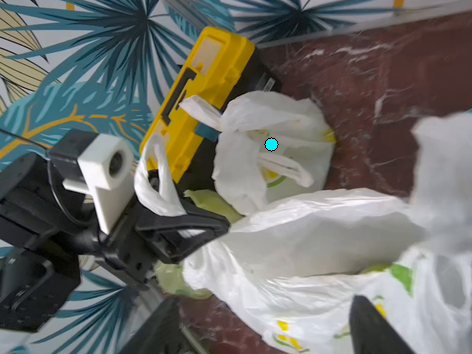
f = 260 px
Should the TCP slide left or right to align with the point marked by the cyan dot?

right

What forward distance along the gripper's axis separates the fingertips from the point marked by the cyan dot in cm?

34 cm

